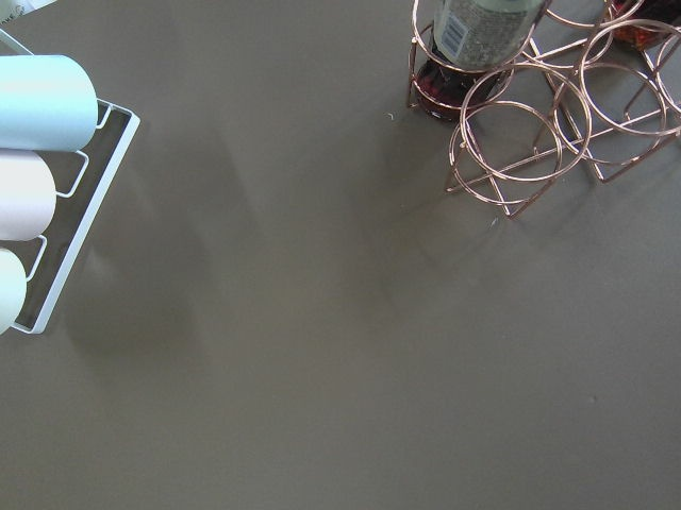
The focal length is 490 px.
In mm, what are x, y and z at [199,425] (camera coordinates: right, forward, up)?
(-126, 440, -150)

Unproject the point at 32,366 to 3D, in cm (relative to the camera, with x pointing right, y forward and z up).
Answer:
(-28.9, 46.3, -10.3)

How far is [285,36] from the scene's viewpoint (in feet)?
1.617

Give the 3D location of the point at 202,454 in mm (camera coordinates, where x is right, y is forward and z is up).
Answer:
(-122, 436, -174)

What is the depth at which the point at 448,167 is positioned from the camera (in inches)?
18.00

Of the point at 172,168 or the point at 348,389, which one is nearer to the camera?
the point at 348,389

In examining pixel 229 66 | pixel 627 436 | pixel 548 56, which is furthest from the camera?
pixel 229 66

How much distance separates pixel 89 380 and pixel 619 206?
1.658 ft

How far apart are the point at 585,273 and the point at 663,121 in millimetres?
152

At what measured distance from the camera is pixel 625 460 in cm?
40.4

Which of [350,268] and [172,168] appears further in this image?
[172,168]

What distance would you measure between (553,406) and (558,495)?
0.234ft

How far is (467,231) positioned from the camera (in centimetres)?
44.6

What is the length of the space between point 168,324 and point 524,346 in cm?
31.9

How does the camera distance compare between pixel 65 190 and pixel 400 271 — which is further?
pixel 65 190

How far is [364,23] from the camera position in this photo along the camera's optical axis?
48.7cm

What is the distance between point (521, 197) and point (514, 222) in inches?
0.97

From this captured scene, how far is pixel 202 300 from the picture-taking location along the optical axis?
45.8 cm

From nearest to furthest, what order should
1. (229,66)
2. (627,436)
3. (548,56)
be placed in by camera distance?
(627,436) → (548,56) → (229,66)

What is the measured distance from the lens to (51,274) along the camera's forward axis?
47.3cm

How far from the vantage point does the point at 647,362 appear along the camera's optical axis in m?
0.415

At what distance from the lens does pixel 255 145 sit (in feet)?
1.567

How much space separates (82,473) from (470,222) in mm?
417
